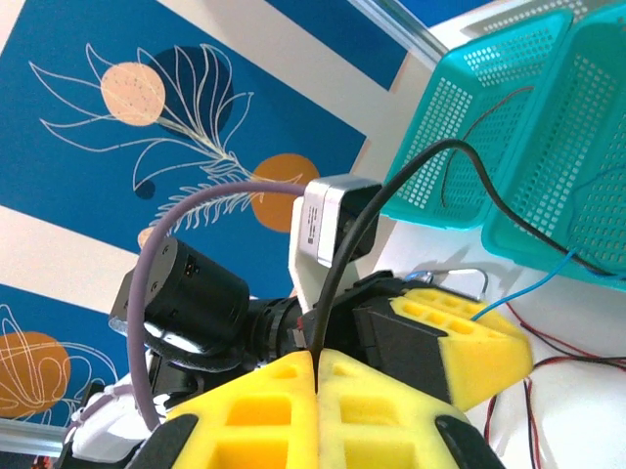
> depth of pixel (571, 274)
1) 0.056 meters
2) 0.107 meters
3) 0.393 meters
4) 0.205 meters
3
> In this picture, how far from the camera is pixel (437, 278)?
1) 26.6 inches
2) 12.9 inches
1
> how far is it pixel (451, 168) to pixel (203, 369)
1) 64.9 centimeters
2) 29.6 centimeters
1
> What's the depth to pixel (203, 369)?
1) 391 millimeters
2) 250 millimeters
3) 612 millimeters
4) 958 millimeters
2
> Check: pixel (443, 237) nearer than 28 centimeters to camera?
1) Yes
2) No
2
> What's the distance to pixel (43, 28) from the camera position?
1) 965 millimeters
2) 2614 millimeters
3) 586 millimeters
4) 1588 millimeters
3
